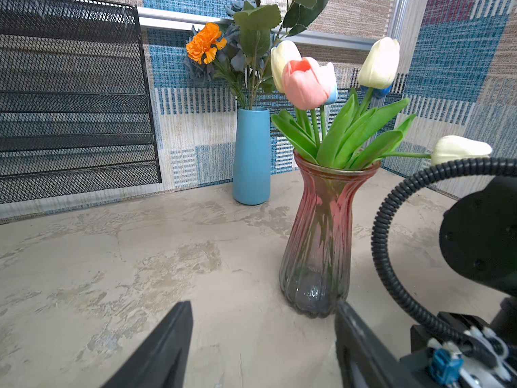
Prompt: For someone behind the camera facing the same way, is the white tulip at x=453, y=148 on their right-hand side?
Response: Yes

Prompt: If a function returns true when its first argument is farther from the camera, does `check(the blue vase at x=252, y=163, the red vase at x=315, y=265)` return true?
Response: Yes

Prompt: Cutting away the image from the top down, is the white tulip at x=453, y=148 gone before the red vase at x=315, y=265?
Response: Yes

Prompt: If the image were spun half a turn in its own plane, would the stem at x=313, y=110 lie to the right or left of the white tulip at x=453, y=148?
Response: Right

